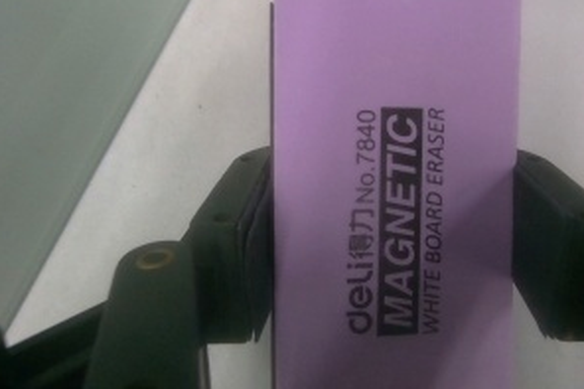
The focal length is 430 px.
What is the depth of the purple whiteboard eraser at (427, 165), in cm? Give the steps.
Real size ≈ 4.4 cm
Edge pixels: (275, 165), (511, 165)
Apparent size = 511 − 275 = 236 px
Depth = focal length × real size / apparent size = 430 × 4.4 / 236 = 8.0 cm
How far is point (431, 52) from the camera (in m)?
0.079
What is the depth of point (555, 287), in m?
0.070
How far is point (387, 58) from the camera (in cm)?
7.8
